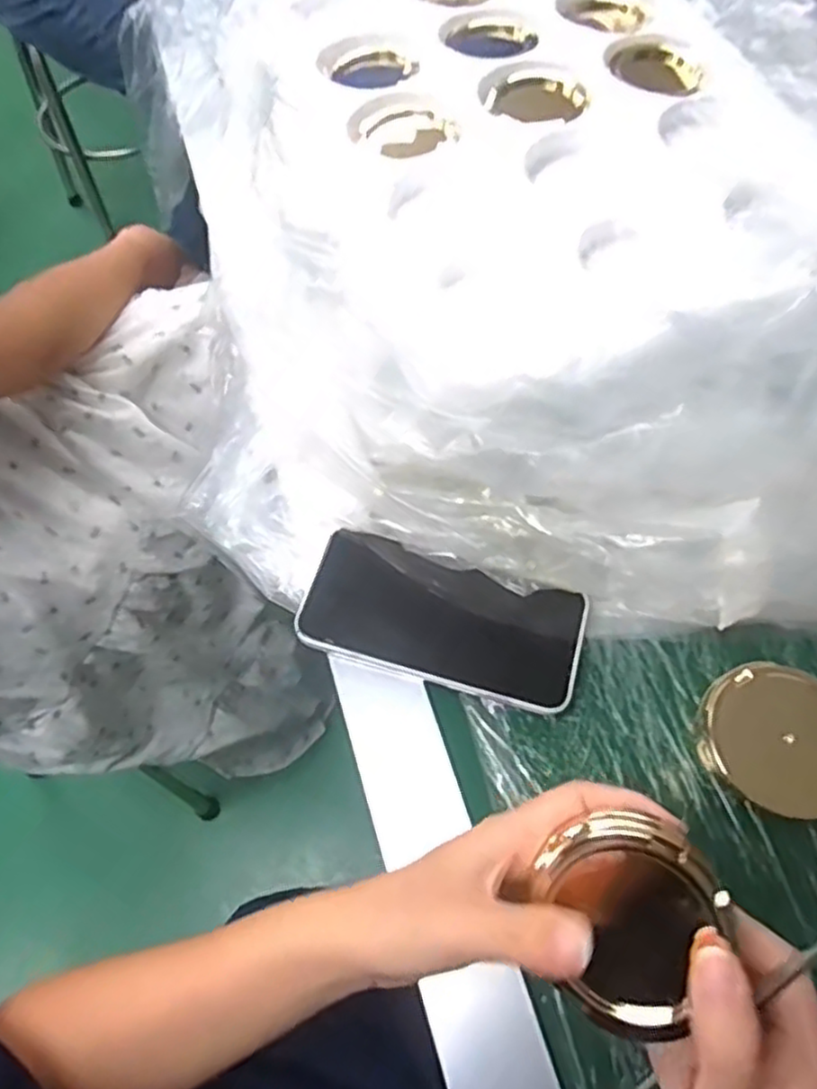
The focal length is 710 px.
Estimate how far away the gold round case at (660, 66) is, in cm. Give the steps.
Edge pixels: (607, 51), (702, 80)
Real size ~ 7.4 cm
Apparent size = sqrt((702 - 607)**2 + (80 - 51)**2) = 99 px
Depth = focal length * real size / apparent size = 710 * 7.4 / 99 = 53.1 cm
